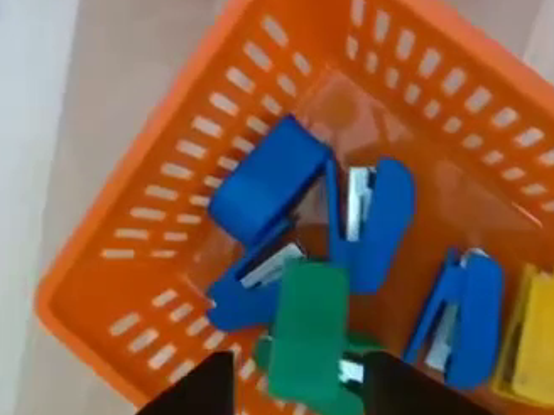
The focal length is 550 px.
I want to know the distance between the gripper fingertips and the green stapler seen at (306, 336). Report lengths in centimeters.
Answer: 3.4 cm
